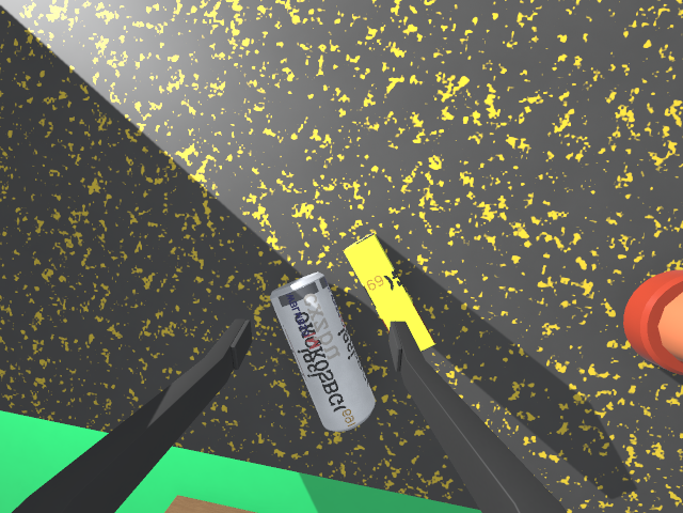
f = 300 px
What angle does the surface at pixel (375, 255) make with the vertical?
Around 90°

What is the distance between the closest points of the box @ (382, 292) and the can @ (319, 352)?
Around 36mm

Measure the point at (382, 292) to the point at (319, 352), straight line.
Around 98mm

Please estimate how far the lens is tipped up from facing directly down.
Around 7°

